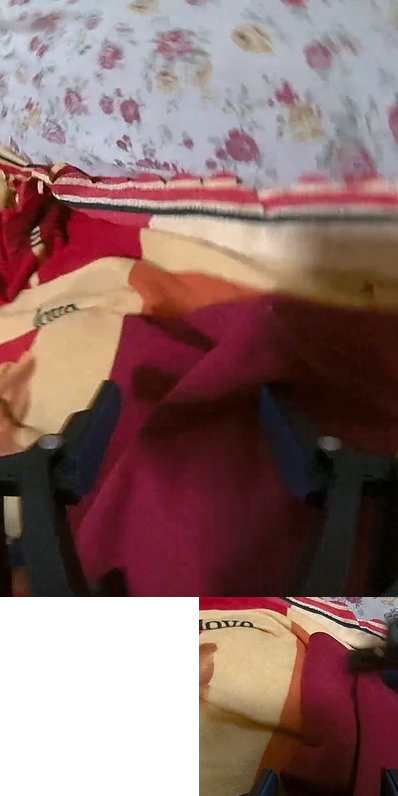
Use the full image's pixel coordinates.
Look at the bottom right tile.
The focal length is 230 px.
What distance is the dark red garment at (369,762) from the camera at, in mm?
114 millimetres
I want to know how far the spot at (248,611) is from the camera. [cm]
24.1 centimetres
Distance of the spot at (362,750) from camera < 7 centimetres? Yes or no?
No
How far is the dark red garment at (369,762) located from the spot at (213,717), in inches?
3.6 inches
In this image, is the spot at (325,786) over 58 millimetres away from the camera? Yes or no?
Yes
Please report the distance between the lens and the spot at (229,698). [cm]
14.4 centimetres
